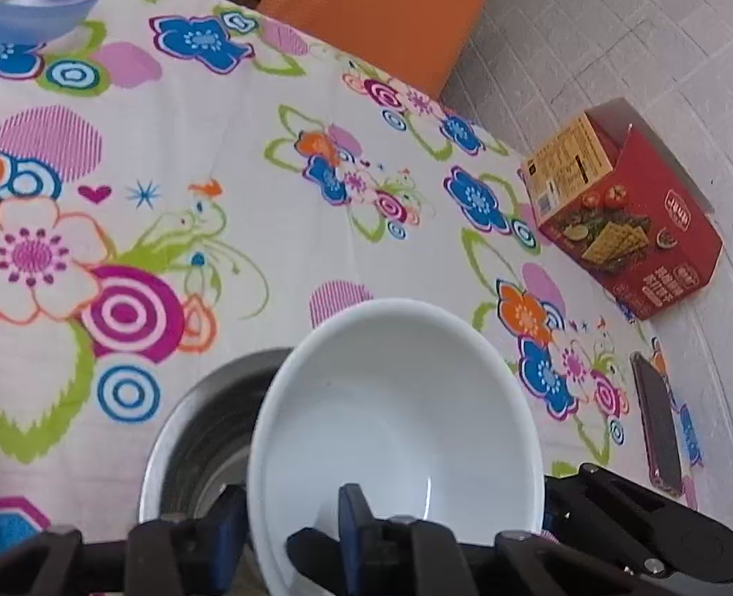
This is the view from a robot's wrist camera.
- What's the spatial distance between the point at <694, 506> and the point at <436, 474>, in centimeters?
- 50.8 centimeters
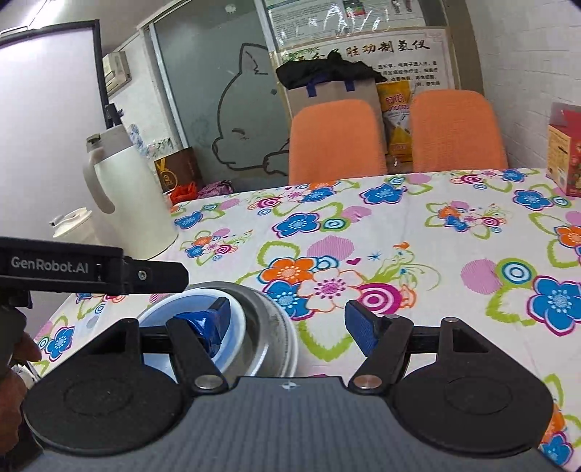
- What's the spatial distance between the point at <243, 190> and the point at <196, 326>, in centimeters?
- 179.1 centimeters
